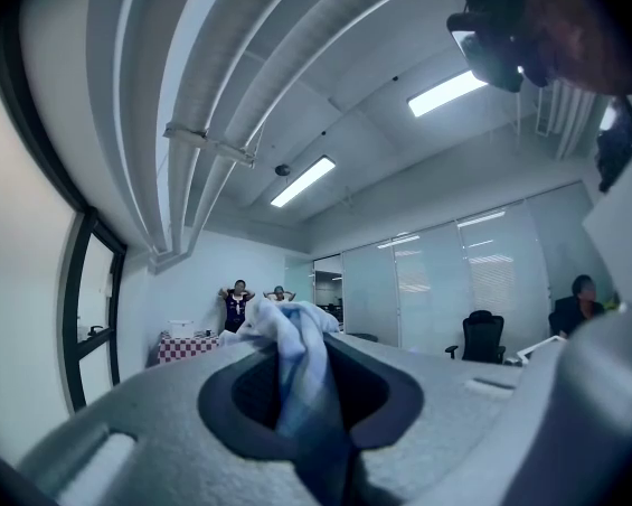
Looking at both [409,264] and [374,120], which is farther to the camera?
[409,264]

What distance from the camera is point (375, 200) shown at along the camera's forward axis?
9.535ft

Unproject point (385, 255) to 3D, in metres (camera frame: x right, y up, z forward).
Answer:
(1.138, -0.047, 2.680)

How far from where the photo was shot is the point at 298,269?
3604mm

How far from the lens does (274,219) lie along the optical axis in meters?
3.43

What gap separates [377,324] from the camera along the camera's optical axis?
8.314ft

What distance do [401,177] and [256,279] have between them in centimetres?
307.2

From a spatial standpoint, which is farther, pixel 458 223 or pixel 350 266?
pixel 350 266

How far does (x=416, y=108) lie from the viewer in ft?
4.06

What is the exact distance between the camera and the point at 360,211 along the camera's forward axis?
10.224 feet

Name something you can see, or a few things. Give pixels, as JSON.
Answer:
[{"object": "cloth", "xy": [296, 352]}, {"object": "office chair", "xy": [482, 335]}]

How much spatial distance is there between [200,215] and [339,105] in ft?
5.77

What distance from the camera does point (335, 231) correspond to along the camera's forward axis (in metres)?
3.53

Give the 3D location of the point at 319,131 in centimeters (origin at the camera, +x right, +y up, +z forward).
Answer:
(5.2, 140.4, 170.9)

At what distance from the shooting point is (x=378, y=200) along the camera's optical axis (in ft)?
9.38

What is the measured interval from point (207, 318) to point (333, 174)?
291.9 centimetres

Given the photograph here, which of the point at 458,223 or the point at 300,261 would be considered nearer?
the point at 458,223

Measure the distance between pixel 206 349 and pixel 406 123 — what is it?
3760 millimetres
